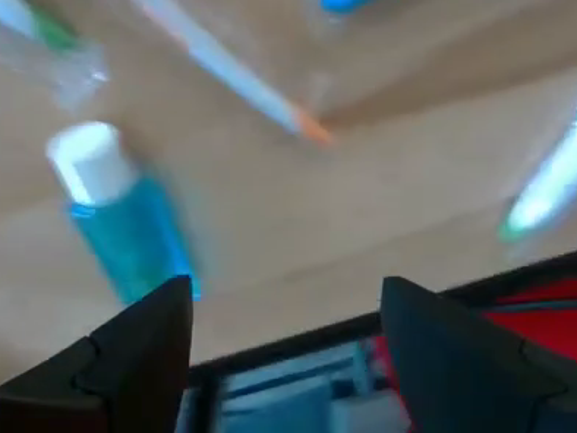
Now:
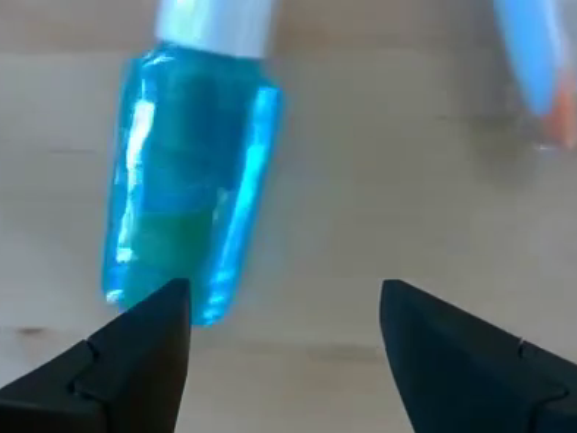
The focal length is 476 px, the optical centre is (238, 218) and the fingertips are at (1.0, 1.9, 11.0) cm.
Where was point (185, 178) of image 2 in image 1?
[129, 249]
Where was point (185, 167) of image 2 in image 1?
[125, 244]
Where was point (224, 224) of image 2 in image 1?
[166, 257]
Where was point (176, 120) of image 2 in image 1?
[107, 227]
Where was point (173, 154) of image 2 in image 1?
[115, 241]
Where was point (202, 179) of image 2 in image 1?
[138, 244]
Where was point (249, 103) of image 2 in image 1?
[142, 199]
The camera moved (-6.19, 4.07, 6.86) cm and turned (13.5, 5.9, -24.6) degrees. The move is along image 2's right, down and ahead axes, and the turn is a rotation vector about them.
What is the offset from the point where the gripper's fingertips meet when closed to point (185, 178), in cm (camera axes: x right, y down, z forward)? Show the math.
Same point in image 1: (129, 249)
Lens distortion: small
With the camera's turn undone = (129, 249) rotated by (-13.5, -5.9, 24.6) degrees = (45, 301)
Shift in x = 45 − 185 = -140 px
Pixels from centre = 45 − 238 = -193 px
Depth = (focal length × move right − pixels from centre × move ahead) ÷ shift = (476 × (-6.19) − (-193) × 6.86) ÷ (-140) = (-2946.44 − (-1323.98)) ÷ (-140) = -1622.46 ÷ (-140) = 11.6 cm
Right of the camera = (x − centre x) × depth ÷ focal length = (185 − 238) × 11.6 ÷ 476 = -1.3 cm
Down from the camera = (y − centre y) × depth ÷ focal length = (178 − 218) × 11.6 ÷ 476 = -1.0 cm
Offset = (right, down, depth) − fingertips = (-1.3, -1.0, 11.6) − (1.0, 1.9, 11.0) = (-2.3, -2.9, 0.6) cm
Between the fingers? no
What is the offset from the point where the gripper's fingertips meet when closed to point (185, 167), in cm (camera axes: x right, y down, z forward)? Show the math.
Same point in image 1: (125, 244)
Lens distortion: small
With the camera's turn undone = (125, 244) rotated by (-13.5, -5.9, 24.6) degrees = (44, 295)
Shift in x = 44 − 185 = -141 px
Pixels from centre = 44 − 238 = -194 px
Depth = (focal length × move right − pixels from centre × move ahead) ÷ shift = (476 × (-6.19) − (-194) × 6.86) ÷ (-141) = (-2946.44 − (-1330.84)) ÷ (-141) = -1615.6 ÷ (-141) = 11.5 cm
Right of the camera = (x − centre x) × depth ÷ focal length = (185 − 238) × 11.5 ÷ 476 = -1.3 cm
Down from the camera = (y − centre y) × depth ÷ focal length = (167 − 218) × 11.5 ÷ 476 = -1.2 cm
Offset = (right, down, depth) − fingertips = (-1.3, -1.2, 11.5) − (1.0, 1.9, 11.0) = (-2.3, -3.1, 0.5) cm
Between the fingers? no
